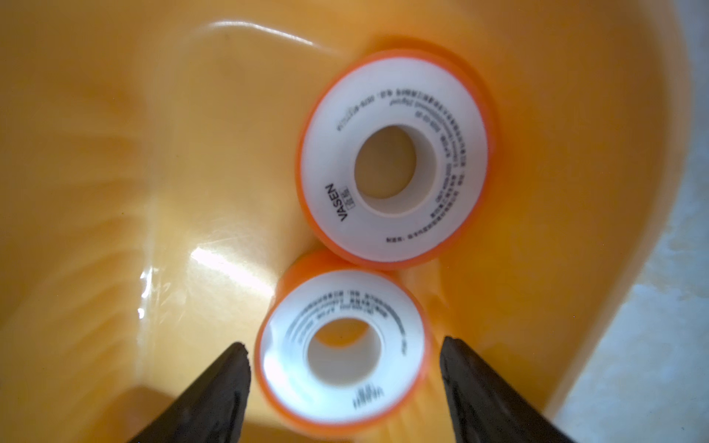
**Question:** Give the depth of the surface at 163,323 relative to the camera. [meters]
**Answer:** 0.126

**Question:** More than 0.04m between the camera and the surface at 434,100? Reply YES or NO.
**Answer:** YES

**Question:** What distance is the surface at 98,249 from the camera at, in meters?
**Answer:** 0.098

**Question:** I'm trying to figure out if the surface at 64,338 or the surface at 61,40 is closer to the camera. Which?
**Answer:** surface at 61,40

